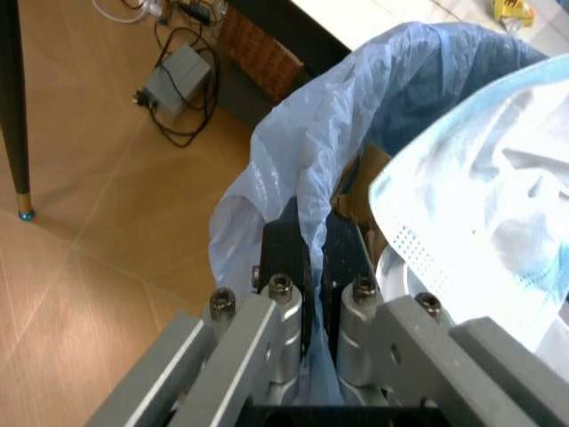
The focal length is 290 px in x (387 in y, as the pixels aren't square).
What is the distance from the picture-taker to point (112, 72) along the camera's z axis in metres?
0.983

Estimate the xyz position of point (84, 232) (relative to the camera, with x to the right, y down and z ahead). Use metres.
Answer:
(-0.545, 0.035, 0.788)

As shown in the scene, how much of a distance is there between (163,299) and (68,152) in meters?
0.426

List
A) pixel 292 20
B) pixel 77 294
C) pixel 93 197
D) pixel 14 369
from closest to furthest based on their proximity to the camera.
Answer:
pixel 292 20
pixel 14 369
pixel 77 294
pixel 93 197

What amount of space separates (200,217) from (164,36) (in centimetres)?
59.5

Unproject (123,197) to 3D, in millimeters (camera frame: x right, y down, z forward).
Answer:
(-479, -42, 863)

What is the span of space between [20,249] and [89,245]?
0.144m

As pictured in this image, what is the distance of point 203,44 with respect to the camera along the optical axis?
1199 mm

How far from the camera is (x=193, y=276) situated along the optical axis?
34.57 inches

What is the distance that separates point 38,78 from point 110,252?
472mm

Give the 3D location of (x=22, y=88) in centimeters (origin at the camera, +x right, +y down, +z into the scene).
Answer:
(-45.7, -16.7, 50.5)

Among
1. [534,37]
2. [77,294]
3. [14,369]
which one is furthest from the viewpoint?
[77,294]

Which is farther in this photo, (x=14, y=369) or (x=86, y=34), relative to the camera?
(x=86, y=34)

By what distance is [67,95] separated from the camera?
890 mm

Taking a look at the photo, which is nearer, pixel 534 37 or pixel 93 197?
pixel 534 37

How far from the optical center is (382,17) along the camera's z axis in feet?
0.864

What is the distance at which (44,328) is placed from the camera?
2.249ft

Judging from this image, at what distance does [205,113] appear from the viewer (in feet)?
3.589

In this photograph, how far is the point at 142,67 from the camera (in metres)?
1.041

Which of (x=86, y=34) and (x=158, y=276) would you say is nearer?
(x=158, y=276)

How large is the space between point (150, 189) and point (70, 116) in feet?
0.937

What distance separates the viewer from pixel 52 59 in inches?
35.76

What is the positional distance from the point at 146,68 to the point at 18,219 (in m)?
0.542
